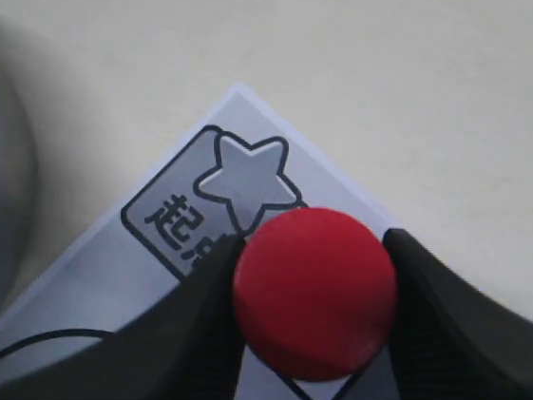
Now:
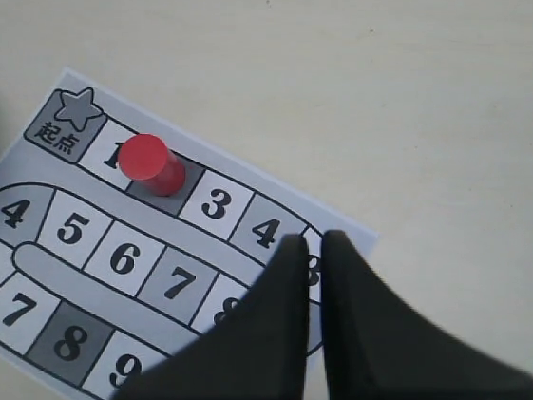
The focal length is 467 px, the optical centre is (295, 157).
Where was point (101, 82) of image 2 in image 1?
[306, 129]
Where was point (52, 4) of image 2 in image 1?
out of view
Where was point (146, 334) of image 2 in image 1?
out of view
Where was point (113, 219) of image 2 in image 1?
out of view
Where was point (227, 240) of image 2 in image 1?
out of view
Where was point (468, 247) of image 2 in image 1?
out of view
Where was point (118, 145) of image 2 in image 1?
hidden
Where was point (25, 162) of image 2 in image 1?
[113, 280]
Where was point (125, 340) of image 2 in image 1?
out of view
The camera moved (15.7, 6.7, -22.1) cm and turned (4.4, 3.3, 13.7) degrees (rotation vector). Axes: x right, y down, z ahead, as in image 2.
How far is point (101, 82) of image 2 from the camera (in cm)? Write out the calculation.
In image 1: (306, 129)
Lens distortion: small
Without the rotation = (306, 129) rotated by (-4.4, -3.3, -13.7) degrees = (277, 166)
Parallax in x = 277 - 101 = 176 px
Pixels from centre = 277 - 295 = -18 px
Depth = (focal length * move right - pixels from centre * move ahead) / parallax = (467 * 15.7 - (-18) * (-22.1)) / 176 = (7331.9 - 397.8) / 176 = 6934.1 / 176 = 39.4 cm
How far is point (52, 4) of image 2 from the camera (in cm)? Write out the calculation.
In image 1: out of view, so can't triangulate
Estimated depth ~ 41.7 cm
